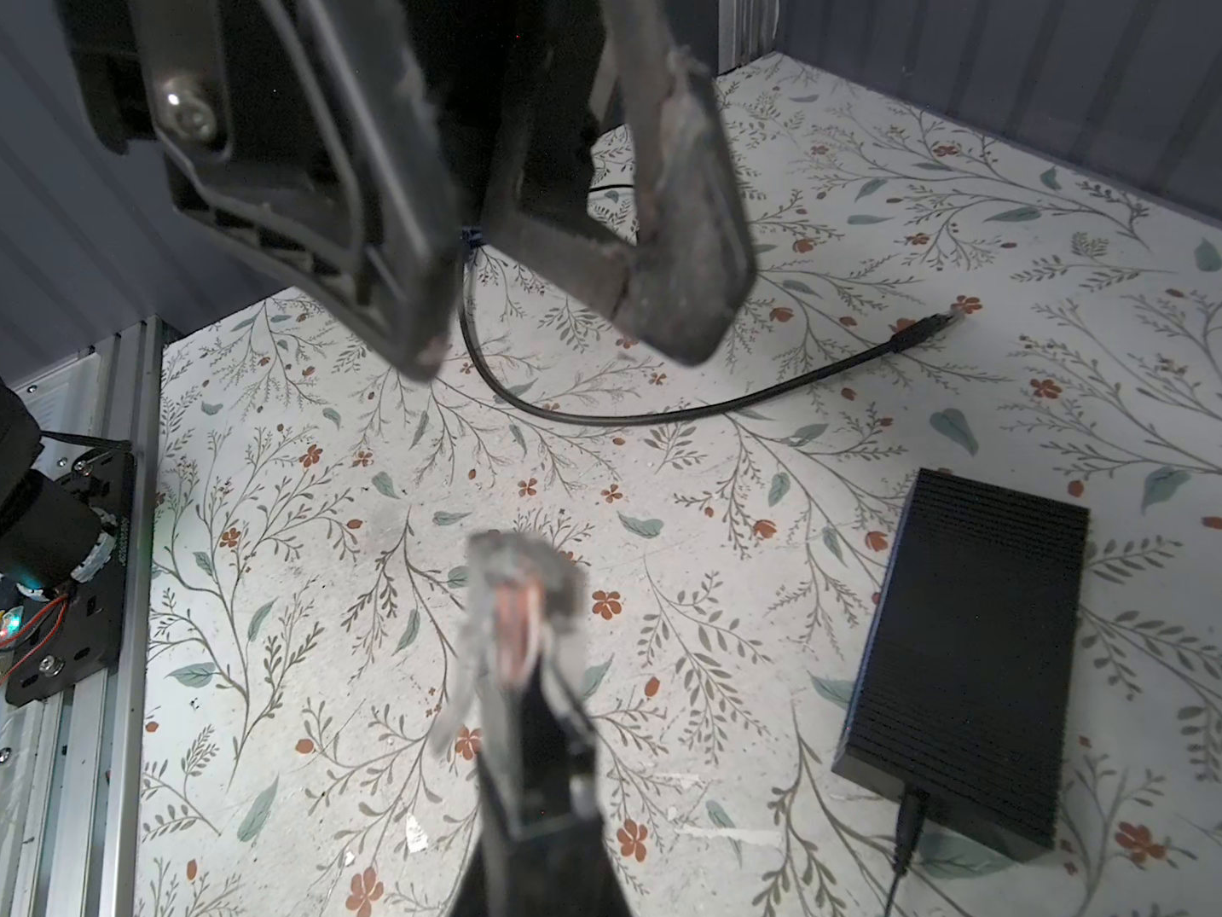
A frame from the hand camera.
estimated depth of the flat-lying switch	23.1cm
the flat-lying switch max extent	14.1cm
